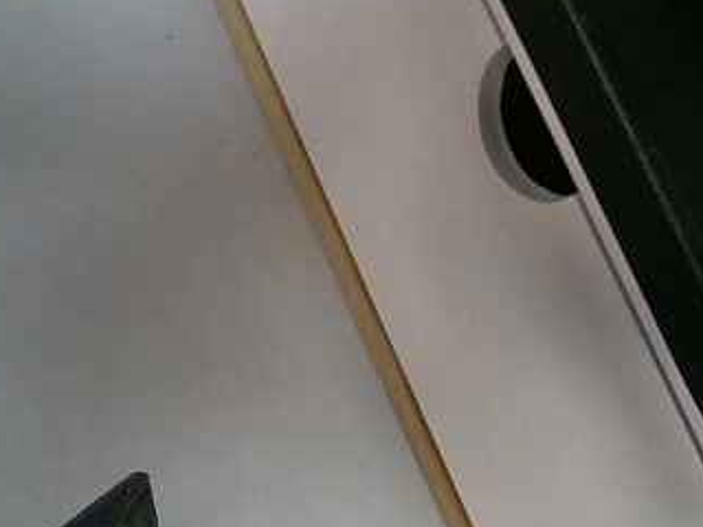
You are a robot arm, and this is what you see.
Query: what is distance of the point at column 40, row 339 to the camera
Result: about 257 millimeters
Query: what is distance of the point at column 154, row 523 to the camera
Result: about 103 millimeters
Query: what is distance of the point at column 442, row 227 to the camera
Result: about 247 millimeters
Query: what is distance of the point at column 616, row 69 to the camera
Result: about 147 millimeters
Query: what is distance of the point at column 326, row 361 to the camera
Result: about 292 millimeters
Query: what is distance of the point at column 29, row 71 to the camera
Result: about 288 millimeters
